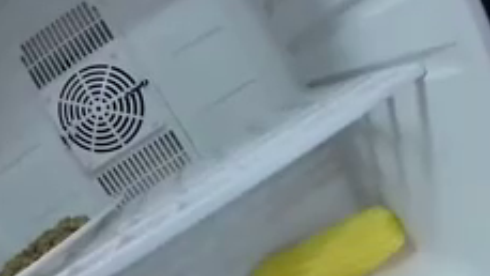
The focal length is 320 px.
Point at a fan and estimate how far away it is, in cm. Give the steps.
Location: (99, 101)
Endpoints: (81, 148), (120, 69)
Apparent size = sqrt((120 - 81)^2 + (148 - 69)^2) = 88 px
True size: about 8.1 cm
Distance = focal length * true size / apparent size = 320 * 8.1 / 88 = 29.5 cm
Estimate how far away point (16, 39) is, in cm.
26.4
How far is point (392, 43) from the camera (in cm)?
15.2
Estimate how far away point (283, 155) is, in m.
0.14
